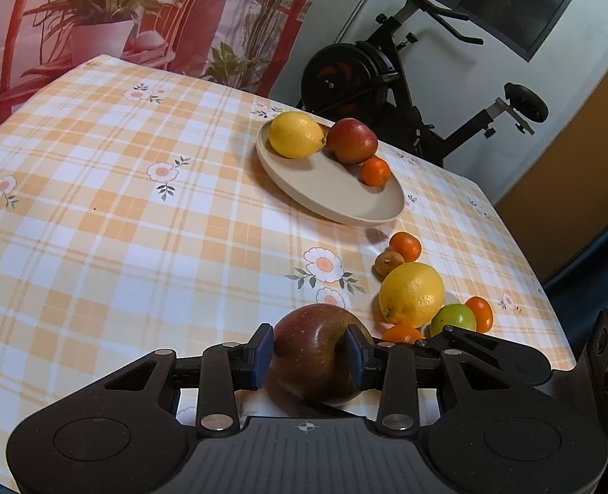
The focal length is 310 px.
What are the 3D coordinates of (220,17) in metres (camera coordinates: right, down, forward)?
(-0.210, -0.585, 0.597)

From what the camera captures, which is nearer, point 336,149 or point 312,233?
point 312,233

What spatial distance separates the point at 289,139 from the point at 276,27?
2.386 ft

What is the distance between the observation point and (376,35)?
1.125m

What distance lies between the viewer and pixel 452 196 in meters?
0.534

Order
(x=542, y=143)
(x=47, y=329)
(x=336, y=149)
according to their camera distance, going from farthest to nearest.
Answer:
1. (x=542, y=143)
2. (x=336, y=149)
3. (x=47, y=329)

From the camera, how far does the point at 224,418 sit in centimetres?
6.2

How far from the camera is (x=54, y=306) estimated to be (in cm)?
15.1

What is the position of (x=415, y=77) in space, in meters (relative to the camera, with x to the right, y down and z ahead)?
(0.571, -0.882, 1.342)

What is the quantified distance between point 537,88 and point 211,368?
1.617m

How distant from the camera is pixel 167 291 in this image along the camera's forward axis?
0.652 feet

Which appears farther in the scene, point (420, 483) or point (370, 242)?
point (370, 242)

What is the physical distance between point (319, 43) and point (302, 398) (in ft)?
5.597

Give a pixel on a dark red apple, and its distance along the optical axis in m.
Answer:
(314,351), 0.142 m

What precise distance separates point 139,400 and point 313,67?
1.621 metres

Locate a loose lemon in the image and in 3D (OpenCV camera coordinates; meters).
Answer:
(412, 293), at (0.087, 0.037, 0.235)

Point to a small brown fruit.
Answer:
(388, 263)

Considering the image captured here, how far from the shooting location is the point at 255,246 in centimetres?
25.9

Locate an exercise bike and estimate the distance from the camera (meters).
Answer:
[375, 80], 1.189 meters

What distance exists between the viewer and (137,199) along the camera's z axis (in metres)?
0.236

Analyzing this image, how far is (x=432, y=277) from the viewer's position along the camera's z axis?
0.249 meters

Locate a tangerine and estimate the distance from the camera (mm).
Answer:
[375,171], 381 mm

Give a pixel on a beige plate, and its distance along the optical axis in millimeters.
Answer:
(334,191), 355 millimeters
